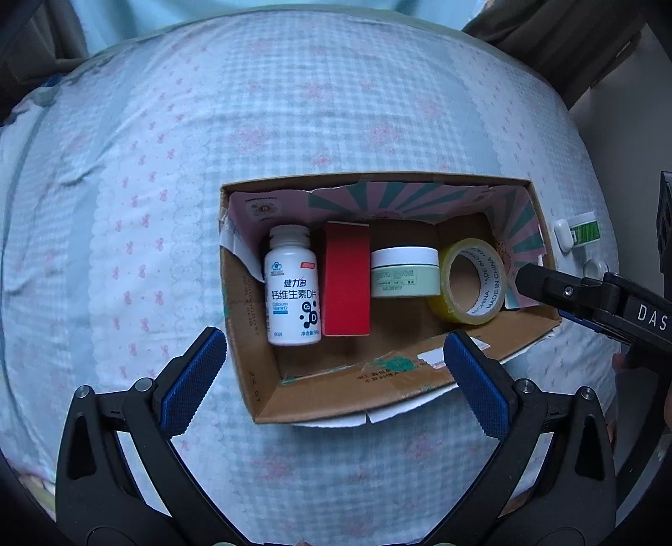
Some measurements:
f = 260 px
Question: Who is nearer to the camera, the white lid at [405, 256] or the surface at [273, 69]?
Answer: Should be the white lid at [405, 256].

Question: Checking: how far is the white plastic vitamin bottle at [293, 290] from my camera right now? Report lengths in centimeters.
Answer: 20.8 cm.

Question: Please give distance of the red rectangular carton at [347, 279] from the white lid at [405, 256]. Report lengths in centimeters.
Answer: Roughly 5.4 cm.

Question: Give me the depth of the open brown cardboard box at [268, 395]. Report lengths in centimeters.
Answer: Roughly 17.5 cm from the viewpoint.

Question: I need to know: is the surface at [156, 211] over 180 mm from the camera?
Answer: Yes

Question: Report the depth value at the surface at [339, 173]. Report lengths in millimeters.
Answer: Its depth is about 179 mm.

